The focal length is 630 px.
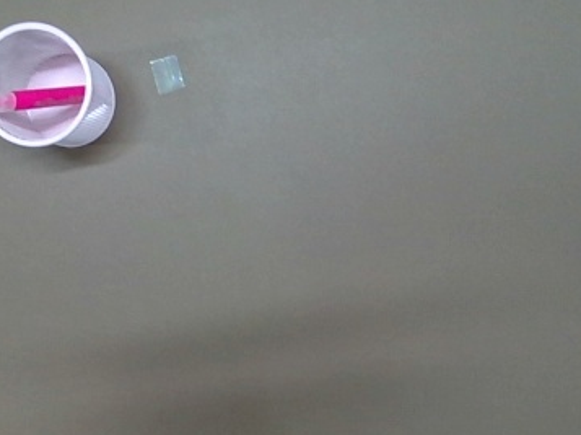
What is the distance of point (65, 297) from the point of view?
0.552 meters

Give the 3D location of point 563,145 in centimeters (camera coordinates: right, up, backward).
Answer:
(23.1, 6.0, -57.6)

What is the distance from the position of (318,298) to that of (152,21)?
28.0cm

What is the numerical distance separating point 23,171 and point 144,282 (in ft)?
0.478

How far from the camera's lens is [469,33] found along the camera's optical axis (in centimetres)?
56.0

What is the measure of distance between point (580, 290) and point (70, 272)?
456 mm

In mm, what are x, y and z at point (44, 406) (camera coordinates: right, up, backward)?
(-231, -178, -559)

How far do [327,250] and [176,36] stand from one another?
0.740ft

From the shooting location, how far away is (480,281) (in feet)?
1.913

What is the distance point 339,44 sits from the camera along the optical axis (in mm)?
552

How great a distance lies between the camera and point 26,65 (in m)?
0.497

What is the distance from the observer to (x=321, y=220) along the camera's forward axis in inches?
22.23

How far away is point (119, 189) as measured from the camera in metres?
0.548

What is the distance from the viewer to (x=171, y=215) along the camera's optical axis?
1.817 ft

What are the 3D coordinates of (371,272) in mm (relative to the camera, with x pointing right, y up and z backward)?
(71, -50, -572)

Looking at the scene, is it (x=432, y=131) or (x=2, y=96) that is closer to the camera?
(x=2, y=96)

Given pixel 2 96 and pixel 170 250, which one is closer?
pixel 2 96

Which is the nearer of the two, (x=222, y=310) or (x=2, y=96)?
(x=2, y=96)

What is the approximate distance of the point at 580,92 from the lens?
0.571 metres

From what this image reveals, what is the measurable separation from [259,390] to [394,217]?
0.648 ft

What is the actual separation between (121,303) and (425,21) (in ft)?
1.170
